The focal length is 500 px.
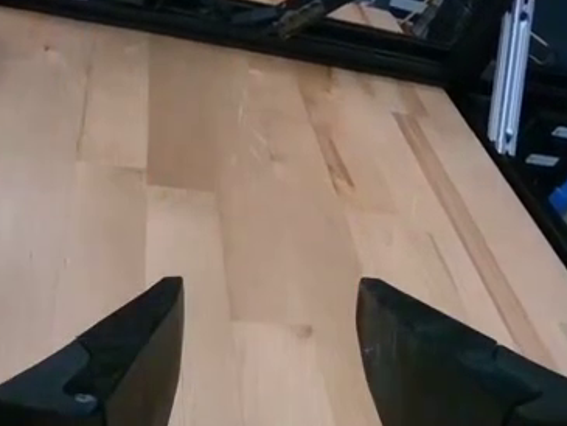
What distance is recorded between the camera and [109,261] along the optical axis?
0.27 m

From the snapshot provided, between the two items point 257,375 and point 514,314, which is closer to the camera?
point 257,375

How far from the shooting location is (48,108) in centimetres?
34.1

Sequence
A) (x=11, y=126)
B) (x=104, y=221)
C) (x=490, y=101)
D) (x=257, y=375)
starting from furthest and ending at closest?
(x=490, y=101) → (x=11, y=126) → (x=104, y=221) → (x=257, y=375)

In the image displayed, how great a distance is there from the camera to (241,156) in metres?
0.37

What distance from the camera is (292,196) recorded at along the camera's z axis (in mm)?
363

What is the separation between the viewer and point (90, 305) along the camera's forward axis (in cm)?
25.0

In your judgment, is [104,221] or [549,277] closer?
[104,221]

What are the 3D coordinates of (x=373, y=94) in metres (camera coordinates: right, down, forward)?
(0.087, -0.118, 0.509)

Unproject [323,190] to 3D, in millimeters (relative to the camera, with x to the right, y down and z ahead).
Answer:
(28, -17, 378)

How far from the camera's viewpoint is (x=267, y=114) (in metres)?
0.42

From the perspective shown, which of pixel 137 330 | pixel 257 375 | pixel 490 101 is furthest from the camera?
pixel 490 101

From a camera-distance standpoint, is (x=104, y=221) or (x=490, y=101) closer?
(x=104, y=221)

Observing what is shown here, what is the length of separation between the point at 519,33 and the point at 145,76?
14.26 inches

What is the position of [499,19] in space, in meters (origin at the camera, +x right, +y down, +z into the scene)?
(0.213, -0.193, 0.523)

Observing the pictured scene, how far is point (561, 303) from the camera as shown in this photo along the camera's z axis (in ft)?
1.25

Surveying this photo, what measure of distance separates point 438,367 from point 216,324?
20.9 centimetres

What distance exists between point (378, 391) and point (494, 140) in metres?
0.47

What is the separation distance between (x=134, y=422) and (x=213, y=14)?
47.0 cm

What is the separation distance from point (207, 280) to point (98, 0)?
11.64 inches

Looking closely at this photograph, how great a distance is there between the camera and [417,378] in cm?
7.9

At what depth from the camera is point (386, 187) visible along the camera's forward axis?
0.41m

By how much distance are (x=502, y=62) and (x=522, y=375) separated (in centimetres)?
51.4
